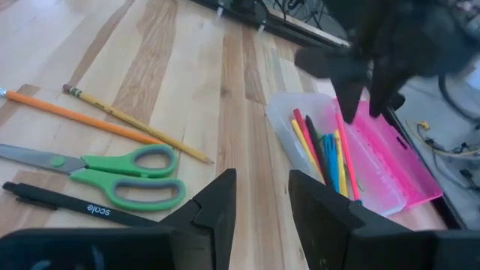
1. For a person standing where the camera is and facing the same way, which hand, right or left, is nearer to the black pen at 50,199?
Left
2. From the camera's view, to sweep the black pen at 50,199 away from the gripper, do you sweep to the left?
Yes
